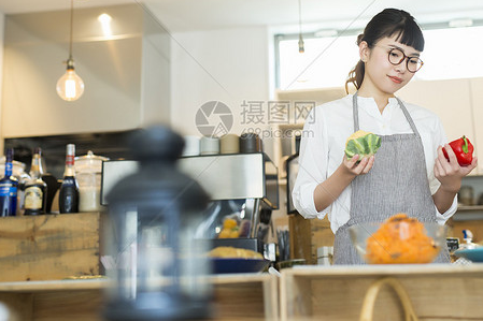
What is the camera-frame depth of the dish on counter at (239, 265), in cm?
80.1
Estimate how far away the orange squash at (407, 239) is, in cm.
78.6
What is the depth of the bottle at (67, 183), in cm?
204.9
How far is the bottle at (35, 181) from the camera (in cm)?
206.8
